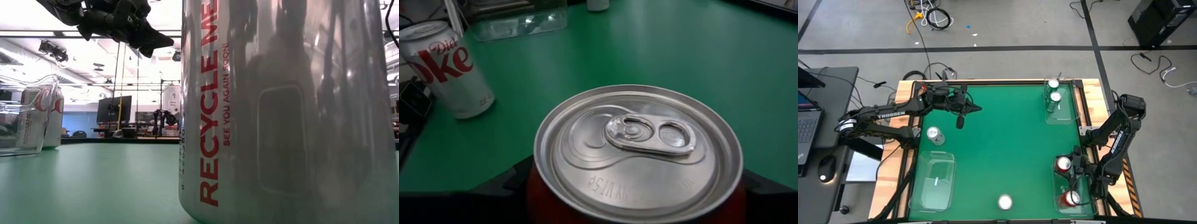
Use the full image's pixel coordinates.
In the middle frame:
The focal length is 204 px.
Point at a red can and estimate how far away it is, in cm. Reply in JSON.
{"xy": [636, 156], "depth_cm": 6.3}
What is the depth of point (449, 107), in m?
0.281
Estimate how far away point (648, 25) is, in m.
0.418
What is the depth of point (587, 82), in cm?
32.0
